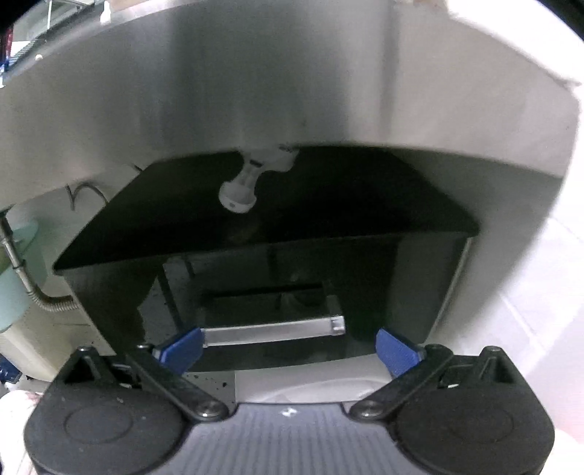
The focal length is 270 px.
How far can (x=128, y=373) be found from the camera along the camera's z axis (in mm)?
78

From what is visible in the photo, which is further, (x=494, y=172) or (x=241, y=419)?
(x=494, y=172)

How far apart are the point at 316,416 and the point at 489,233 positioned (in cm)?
28.7

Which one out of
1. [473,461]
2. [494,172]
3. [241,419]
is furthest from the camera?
[494,172]

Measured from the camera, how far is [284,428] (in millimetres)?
51

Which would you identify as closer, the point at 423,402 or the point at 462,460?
the point at 462,460

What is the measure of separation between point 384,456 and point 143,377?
7.0 cm

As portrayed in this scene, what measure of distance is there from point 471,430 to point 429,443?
0.037 ft

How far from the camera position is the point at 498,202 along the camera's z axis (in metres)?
0.214

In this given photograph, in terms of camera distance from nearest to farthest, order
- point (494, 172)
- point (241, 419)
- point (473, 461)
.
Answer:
point (473, 461)
point (241, 419)
point (494, 172)

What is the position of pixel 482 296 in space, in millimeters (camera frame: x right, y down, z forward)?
(222, 36, 256)

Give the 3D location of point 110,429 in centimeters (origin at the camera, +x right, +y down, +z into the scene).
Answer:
(-3.9, 3.5, 4.0)

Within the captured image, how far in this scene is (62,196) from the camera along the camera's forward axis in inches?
23.12

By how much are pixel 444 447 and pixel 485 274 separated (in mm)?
284

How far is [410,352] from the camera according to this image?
9.4 centimetres

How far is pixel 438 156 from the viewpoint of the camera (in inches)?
12.04

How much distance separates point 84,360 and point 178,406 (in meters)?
0.046

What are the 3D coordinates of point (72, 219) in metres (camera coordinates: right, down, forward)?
(-0.687, -0.142, 0.639)

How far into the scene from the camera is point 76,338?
775 mm

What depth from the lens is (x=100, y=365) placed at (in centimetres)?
7.0

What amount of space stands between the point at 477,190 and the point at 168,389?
32.6cm

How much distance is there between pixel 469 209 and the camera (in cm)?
26.5

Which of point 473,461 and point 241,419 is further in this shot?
point 241,419
